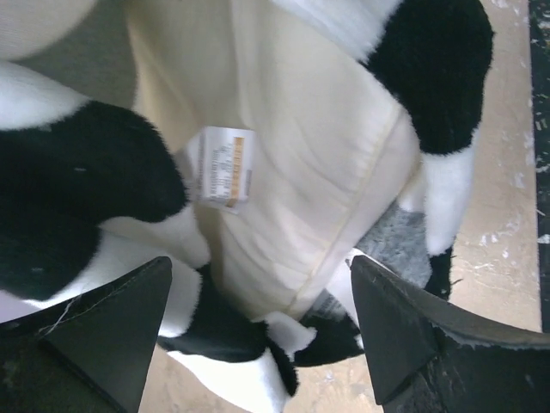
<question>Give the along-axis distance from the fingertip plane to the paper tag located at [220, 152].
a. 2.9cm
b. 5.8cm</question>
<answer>b. 5.8cm</answer>
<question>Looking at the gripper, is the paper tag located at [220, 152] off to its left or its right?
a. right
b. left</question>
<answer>b. left</answer>
